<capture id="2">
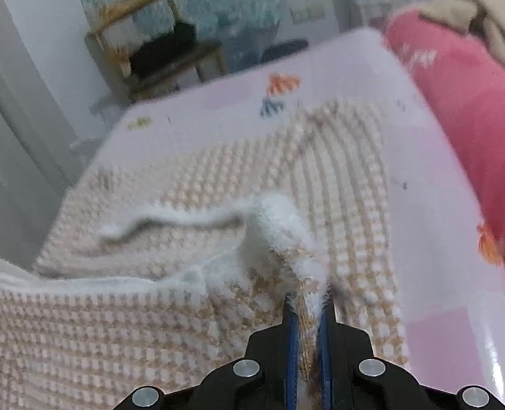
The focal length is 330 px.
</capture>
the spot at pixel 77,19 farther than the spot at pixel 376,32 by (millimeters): 973
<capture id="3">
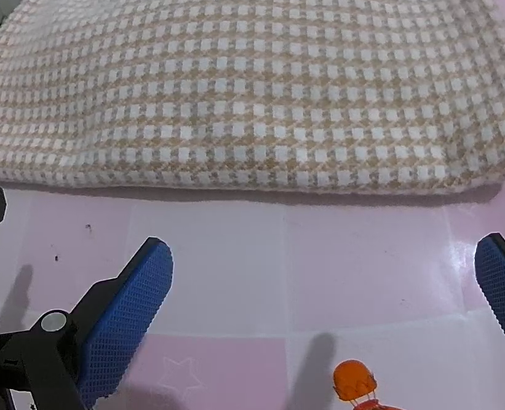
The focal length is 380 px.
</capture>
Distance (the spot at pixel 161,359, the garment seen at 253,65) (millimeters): 175
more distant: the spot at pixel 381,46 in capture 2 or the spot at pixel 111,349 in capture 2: spot at pixel 381,46 in capture 2
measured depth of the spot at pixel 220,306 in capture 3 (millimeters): 198
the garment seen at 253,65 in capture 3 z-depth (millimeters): 214
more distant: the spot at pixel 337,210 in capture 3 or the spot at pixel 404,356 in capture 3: spot at pixel 337,210 in capture 3
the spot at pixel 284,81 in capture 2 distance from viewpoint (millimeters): 498
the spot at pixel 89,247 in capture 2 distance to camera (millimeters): 304
